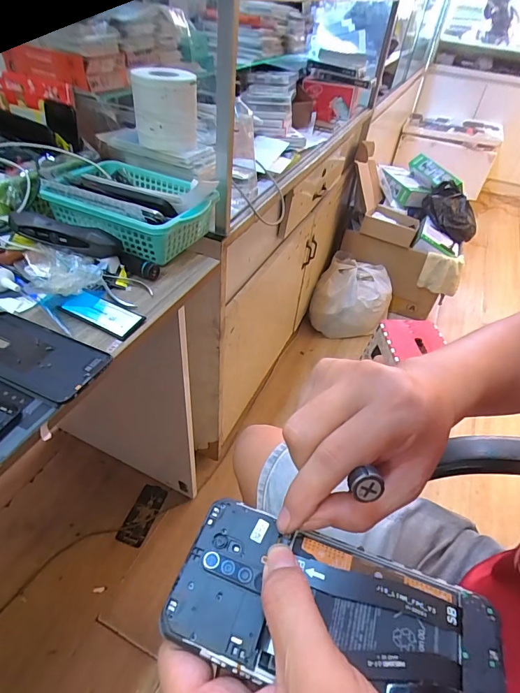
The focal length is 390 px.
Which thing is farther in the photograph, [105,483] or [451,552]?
[105,483]

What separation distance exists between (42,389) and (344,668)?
34.8 cm

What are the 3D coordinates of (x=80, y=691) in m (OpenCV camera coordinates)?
(-0.355, 0.681, 0.771)

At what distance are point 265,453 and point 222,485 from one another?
58.3 centimetres

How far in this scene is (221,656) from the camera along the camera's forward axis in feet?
0.60

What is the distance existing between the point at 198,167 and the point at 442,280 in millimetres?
1179

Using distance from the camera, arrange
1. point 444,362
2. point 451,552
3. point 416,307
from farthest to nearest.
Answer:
point 416,307 → point 451,552 → point 444,362

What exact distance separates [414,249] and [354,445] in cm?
147.7

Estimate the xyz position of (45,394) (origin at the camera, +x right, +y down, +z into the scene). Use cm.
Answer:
(-20.9, 4.6, 38.0)

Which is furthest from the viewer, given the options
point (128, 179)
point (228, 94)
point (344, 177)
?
point (344, 177)

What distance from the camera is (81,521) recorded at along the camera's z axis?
39.61 inches

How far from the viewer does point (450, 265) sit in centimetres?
146.2

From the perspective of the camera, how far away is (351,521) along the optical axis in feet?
0.70

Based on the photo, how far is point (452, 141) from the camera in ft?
7.88

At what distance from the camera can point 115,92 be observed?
696 mm

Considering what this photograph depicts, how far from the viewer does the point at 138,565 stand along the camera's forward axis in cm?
94.9

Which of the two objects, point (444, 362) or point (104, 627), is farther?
point (104, 627)

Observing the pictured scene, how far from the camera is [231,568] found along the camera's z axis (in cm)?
20.6

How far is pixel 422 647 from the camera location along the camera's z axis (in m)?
0.19

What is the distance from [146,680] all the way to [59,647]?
19.5cm

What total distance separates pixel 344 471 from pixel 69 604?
0.96m

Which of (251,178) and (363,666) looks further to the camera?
(251,178)

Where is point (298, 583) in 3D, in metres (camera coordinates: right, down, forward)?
(0.018, 0.109, 0.180)
